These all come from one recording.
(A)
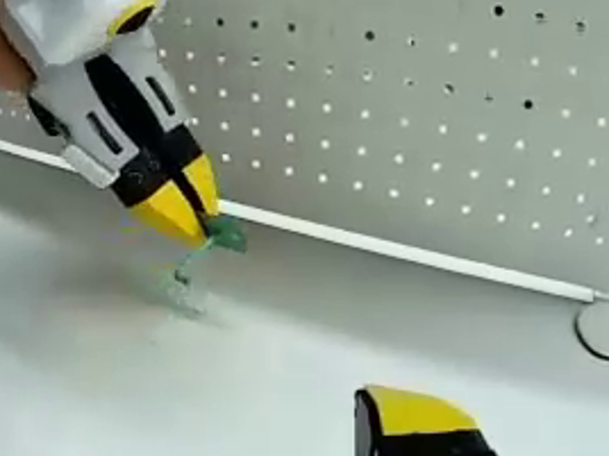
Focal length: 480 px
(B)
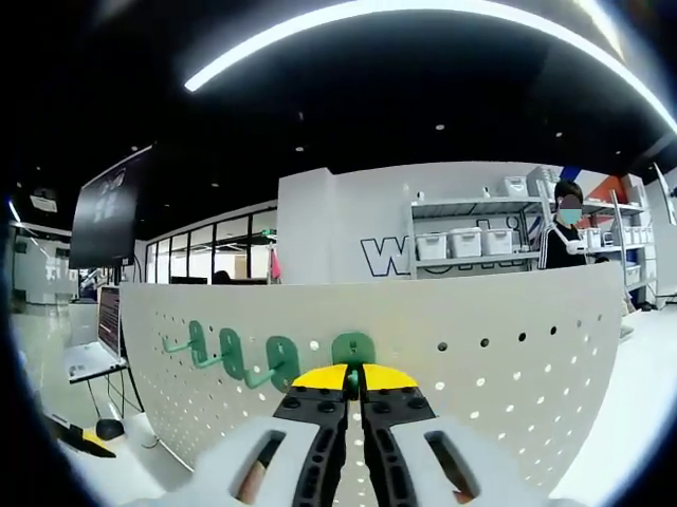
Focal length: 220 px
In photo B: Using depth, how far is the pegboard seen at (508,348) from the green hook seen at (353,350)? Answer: Best guess: 9.5 cm.
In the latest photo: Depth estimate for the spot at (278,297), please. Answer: Around 14.3 cm.
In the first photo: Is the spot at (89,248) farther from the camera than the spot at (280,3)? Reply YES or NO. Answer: YES
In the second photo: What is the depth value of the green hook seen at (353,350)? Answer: 12.5 cm, roughly.
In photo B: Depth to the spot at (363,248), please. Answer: 269.0 cm, roughly.
